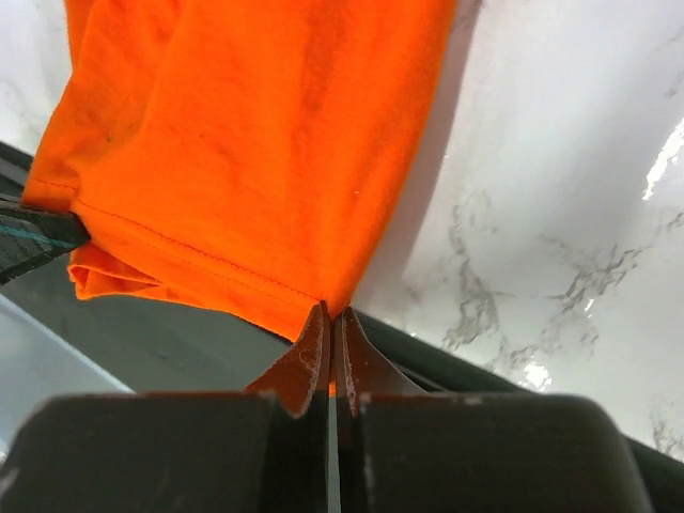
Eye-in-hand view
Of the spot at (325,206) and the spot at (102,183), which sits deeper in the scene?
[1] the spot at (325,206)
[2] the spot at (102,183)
2
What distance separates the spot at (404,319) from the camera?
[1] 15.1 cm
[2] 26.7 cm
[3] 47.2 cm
1
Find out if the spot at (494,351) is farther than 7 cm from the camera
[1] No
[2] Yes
2
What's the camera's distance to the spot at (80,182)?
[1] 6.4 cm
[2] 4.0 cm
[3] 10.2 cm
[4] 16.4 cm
4
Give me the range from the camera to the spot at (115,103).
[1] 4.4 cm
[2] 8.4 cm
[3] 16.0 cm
3
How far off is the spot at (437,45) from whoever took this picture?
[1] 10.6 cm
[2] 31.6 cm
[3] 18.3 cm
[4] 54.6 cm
1
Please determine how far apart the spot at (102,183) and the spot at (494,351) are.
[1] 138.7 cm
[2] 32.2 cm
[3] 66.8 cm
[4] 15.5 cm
4
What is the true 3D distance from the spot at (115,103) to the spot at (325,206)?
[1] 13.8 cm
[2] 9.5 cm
2
